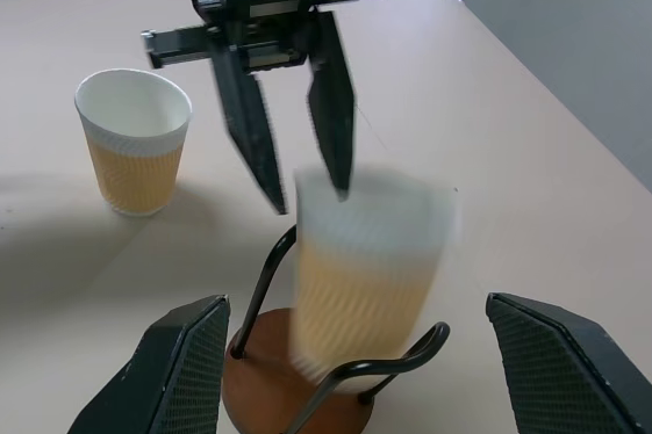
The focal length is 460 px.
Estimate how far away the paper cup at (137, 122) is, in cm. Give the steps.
Actual span ~ 10.1 cm
Edge pixels: (122, 69), (162, 207)
Apparent span = sqrt((162 - 122)**2 + (207 - 69)**2) = 144 px
Depth = focal length * actual span / apparent span = 460 * 10.1 / 144 = 32.3 cm
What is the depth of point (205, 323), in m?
0.09
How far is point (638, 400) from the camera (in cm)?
6.4
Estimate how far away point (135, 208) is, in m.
0.34
